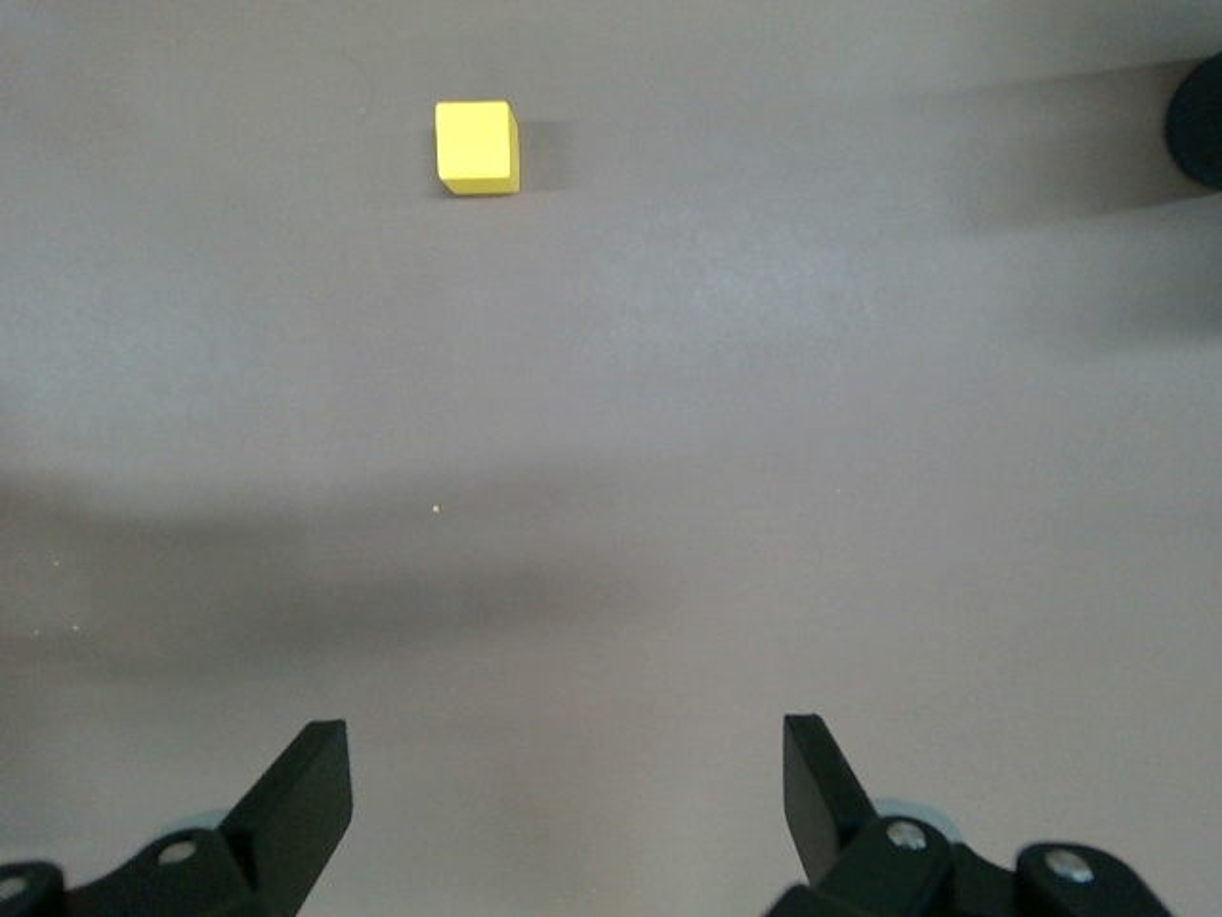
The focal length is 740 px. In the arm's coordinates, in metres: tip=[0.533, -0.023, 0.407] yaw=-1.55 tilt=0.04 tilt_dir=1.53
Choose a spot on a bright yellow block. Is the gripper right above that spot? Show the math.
Bright yellow block: pixel (478, 132)
Where the gripper would land: (618, 479)
Error right in the picture ≈ -0.088 m
Error up in the picture ≈ 0.239 m
Picture right, in the arm's axes = (cos(yaw), sin(yaw)) = (cos(-1.55), sin(-1.55)) = (0.021, -1.000)
Picture up, in the arm's axes = (-sin(yaw), cos(yaw)) = (1.000, 0.021)
Move = error right * picture right + error up * picture up = -0.088 * (0.021, -1.000) + 0.239 * (1.000, 0.021) = (0.237, 0.093) m
Target = tip + move = (0.533, -0.023) + (0.237, 0.093) = (0.770, 0.070) m
Distance to move = sqrt(0.237^2 + 0.093^2) = 0.255 m
Lined up (within 0.02 m)? 0.255 >= 0.02, so no
